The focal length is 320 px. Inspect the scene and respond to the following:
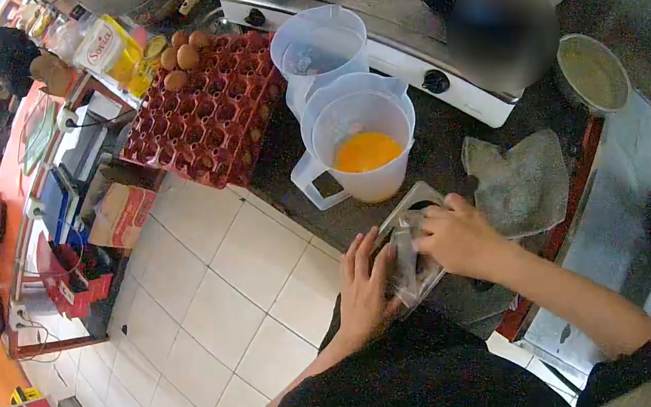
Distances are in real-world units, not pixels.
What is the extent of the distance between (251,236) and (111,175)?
817 mm

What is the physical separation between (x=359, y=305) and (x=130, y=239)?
64.28 inches

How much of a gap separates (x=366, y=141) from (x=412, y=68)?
154mm

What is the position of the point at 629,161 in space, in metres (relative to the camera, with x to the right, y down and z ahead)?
(0.654, -0.106, 0.447)

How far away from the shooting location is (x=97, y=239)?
1.34 meters

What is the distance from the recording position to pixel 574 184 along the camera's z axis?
452mm

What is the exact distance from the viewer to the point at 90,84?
5.273 ft

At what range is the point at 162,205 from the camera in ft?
5.30

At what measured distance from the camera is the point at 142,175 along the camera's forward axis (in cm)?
147.3

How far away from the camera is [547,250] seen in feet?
1.50

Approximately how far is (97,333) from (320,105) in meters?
2.30

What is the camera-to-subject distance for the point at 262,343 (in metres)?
1.44

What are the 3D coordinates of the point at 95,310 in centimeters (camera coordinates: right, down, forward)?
(-151.8, 64.8, 156.7)

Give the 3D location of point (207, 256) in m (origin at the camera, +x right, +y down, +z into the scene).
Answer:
(-0.631, 0.275, 1.593)

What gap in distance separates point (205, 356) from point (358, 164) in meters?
1.43

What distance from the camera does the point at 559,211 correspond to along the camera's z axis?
0.45 metres

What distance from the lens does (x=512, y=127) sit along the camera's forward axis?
19.19 inches
